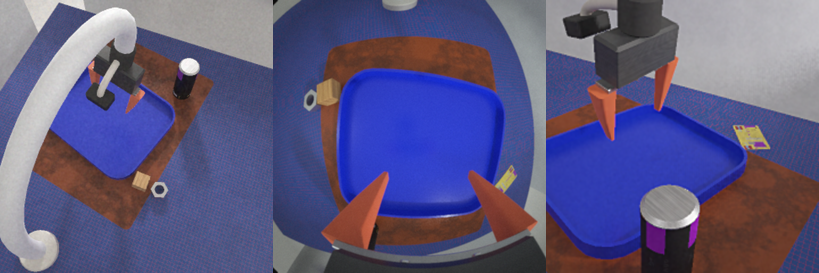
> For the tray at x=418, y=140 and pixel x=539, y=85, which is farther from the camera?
Pixel x=539, y=85 is further away.
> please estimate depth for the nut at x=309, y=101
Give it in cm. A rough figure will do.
19 cm from the camera.
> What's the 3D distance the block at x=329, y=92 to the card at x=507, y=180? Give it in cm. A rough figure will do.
Around 44 cm.
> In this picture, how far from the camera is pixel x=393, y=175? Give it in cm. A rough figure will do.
About 22 cm from the camera.
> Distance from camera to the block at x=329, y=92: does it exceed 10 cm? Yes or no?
yes
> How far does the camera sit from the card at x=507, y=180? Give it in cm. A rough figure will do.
23 cm or so.
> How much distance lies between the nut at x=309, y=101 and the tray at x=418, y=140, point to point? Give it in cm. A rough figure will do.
About 24 cm apart.
